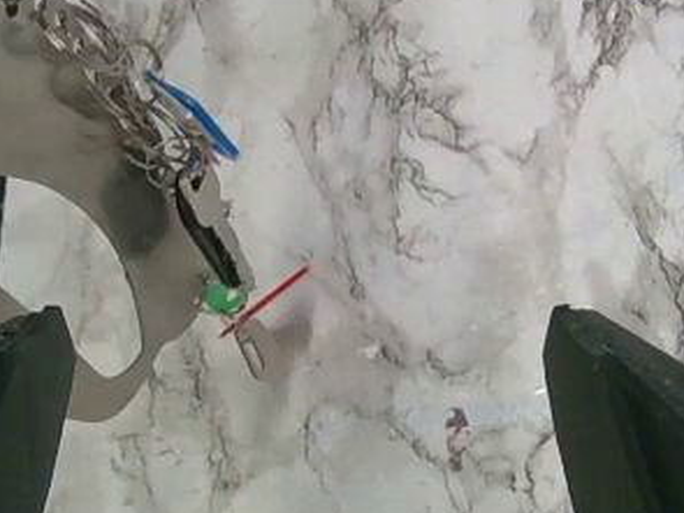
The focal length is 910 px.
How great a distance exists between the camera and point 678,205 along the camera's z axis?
0.384 meters

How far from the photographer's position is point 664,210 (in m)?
0.385

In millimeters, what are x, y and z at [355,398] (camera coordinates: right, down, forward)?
(6, 58, 379)

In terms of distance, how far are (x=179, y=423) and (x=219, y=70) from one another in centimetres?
17.3

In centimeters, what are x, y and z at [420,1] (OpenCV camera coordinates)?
(3.9, -12.5, 44.2)

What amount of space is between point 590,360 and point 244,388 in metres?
0.276

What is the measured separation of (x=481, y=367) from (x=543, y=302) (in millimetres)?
38

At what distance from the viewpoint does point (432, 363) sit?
379 mm

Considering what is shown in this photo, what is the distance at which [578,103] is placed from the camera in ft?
1.340

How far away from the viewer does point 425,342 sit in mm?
382

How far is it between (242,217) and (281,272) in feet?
0.111

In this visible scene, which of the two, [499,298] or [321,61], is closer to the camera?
[499,298]

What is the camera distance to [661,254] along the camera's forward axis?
0.378 metres

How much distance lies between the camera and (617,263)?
38.0 centimetres

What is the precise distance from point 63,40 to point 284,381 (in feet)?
0.678

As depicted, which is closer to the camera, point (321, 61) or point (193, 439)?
point (193, 439)

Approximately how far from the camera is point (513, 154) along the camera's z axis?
0.405m

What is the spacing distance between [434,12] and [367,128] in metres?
0.070

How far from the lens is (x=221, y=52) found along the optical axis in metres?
0.451

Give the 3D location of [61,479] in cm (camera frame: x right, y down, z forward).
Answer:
(-11.9, 9.4, 38.8)
